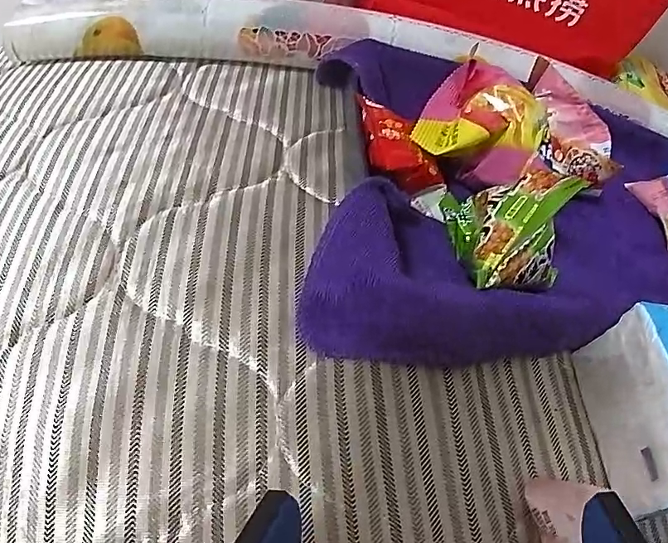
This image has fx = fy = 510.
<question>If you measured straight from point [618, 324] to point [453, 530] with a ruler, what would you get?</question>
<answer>approx 11.8 cm</answer>
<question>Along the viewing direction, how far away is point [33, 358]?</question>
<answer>Maybe 18.0 cm.</answer>
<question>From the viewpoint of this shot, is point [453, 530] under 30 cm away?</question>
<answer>Yes</answer>
